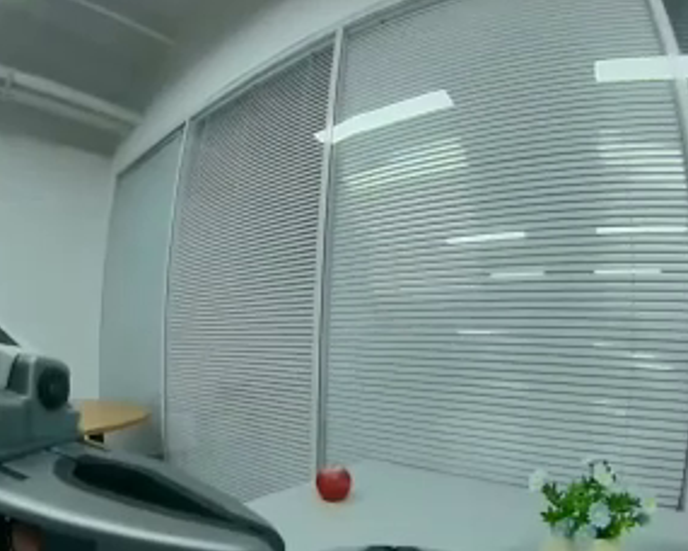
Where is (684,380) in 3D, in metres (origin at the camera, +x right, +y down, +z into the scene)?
(0.780, 0.200, 0.599)

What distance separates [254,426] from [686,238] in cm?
158.9

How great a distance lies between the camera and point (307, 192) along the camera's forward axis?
57.61 inches

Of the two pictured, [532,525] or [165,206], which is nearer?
[532,525]

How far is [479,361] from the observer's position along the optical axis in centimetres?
91.9

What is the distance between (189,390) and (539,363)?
5.338ft

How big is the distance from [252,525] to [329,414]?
1154 mm

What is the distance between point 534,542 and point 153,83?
3694mm

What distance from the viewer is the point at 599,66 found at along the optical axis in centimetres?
87.7

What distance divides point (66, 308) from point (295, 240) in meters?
2.28

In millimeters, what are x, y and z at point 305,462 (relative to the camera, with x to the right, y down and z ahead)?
(-158, 674, 1218)

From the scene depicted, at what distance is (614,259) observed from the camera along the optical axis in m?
0.77

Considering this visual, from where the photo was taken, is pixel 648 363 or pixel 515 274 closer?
pixel 648 363

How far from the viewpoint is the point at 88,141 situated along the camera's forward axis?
2.90m

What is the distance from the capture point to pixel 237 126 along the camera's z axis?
189.9cm

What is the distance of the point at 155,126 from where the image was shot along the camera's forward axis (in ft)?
8.46

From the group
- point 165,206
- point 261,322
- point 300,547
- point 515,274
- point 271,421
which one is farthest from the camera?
point 165,206

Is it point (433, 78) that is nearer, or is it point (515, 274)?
point (515, 274)

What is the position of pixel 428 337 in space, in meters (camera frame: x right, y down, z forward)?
(0.245, 0.175, 1.029)

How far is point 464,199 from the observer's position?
1.05 metres

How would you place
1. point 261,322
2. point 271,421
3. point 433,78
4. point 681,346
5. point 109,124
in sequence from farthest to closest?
point 109,124, point 261,322, point 271,421, point 433,78, point 681,346

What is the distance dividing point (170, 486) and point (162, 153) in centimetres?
274.1

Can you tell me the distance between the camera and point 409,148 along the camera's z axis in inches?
47.74
